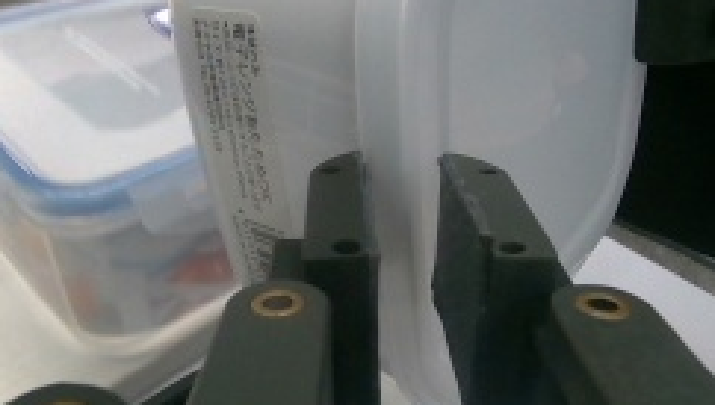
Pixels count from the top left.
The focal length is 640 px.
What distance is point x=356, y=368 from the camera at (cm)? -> about 8.2 centimetres
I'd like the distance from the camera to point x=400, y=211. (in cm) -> about 12.5 centimetres
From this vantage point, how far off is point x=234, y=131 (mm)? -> about 169 millimetres
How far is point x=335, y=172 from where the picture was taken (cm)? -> about 10.8 centimetres
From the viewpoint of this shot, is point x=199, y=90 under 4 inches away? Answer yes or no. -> no
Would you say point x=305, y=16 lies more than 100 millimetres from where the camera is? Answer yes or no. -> yes
